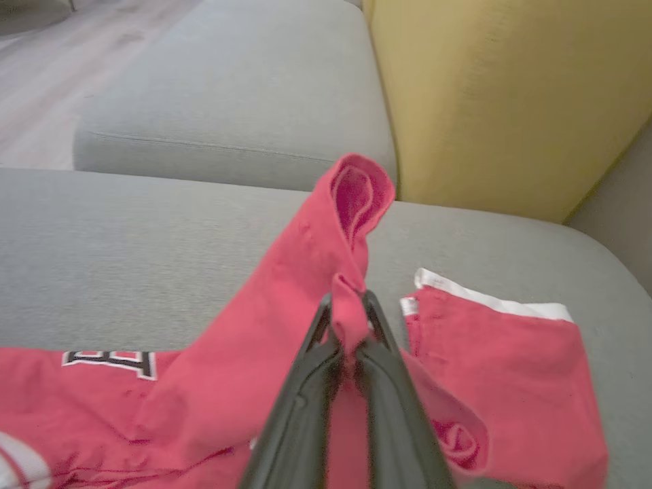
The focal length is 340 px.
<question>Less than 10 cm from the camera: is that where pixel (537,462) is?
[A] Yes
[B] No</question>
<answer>[B] No</answer>
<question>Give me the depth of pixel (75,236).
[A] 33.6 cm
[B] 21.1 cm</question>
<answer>[A] 33.6 cm</answer>
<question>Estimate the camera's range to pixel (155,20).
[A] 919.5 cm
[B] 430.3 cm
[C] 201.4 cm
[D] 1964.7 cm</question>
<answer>[C] 201.4 cm</answer>
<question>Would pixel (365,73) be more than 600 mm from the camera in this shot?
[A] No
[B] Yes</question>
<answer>[B] Yes</answer>
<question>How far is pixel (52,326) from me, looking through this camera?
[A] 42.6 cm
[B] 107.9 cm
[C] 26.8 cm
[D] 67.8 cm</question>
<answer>[C] 26.8 cm</answer>
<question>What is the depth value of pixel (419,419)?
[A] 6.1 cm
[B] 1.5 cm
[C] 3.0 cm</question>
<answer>[A] 6.1 cm</answer>
